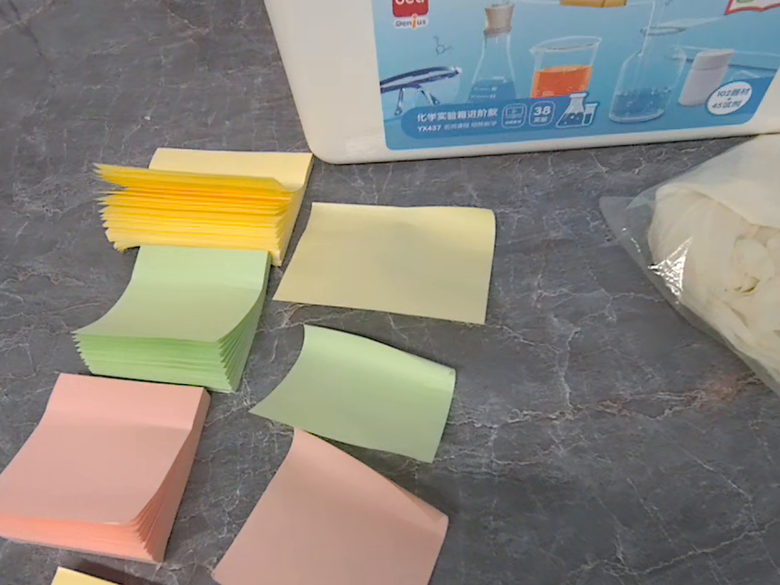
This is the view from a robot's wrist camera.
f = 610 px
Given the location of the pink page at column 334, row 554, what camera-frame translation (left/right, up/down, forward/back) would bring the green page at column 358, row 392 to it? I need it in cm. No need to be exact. left: 1 centimeter / down: 6 centimeters / back: 4 centimeters
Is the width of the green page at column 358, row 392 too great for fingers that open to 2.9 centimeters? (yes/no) yes
